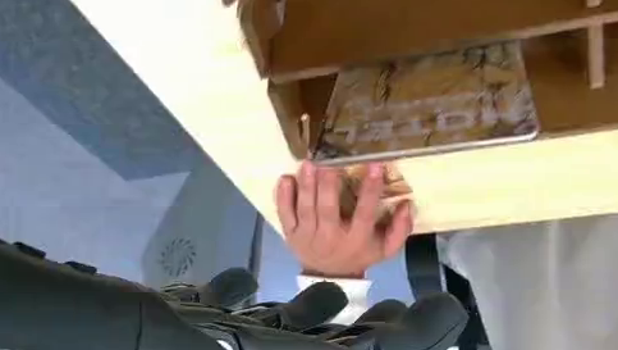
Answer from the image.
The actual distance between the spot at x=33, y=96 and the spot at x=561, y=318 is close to 1.416 m.
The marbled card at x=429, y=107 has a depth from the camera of 0.148 m.
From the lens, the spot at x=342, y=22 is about 0.187 m away.
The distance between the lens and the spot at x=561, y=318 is 0.656 m.
